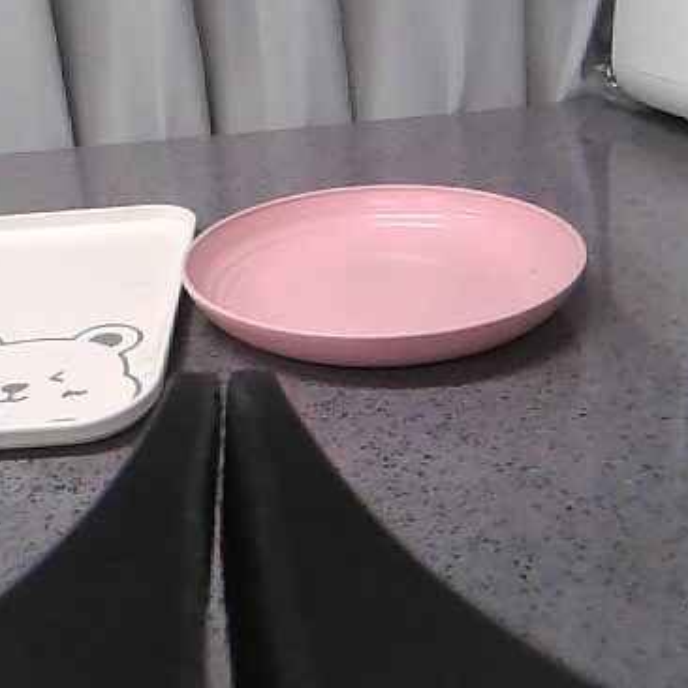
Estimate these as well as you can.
Operator: How far in the gripper's pointing direction does the large cream rectangular plastic tray lie beyond the fingertips?
Robot: Around 12.7in to go.
Operator: Fingertips to the pink plate: how far?
Robot: Looks like 14.9in.
Operator: sideways move needed to align with the large cream rectangular plastic tray?
Robot: Should be 4.1in to the left.
